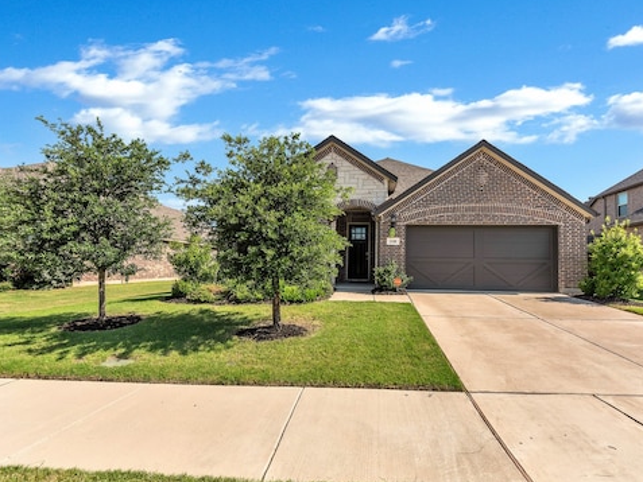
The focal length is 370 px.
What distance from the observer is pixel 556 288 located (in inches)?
500

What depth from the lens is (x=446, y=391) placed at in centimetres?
421

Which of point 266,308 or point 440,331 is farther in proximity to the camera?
point 266,308

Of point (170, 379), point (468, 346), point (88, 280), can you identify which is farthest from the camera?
point (88, 280)

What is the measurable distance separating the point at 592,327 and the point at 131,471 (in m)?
8.39

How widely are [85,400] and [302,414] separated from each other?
2.52 meters

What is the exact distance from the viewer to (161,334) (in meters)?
7.29

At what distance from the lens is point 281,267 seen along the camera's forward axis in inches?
260

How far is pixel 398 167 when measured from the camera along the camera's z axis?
21.9 m

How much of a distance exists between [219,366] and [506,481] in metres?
3.93

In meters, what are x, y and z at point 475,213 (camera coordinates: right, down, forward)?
(5.72, -1.02, 13.15)

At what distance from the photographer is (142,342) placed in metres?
6.74

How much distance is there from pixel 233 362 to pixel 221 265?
6.98 ft

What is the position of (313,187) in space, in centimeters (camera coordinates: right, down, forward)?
(-12, -97, 682)

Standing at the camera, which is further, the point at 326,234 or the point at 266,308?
the point at 266,308

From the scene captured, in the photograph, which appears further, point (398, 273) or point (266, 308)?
point (398, 273)

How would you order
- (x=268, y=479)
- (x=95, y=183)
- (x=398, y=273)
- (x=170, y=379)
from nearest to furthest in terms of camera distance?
1. (x=268, y=479)
2. (x=170, y=379)
3. (x=95, y=183)
4. (x=398, y=273)

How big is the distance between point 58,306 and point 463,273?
13219 millimetres

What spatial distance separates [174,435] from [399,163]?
21238 mm

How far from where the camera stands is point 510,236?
43.2 feet

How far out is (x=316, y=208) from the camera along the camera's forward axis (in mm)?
6922

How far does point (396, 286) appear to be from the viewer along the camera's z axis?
12.4 metres

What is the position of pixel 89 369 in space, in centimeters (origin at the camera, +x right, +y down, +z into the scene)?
(-322, 182, 539)
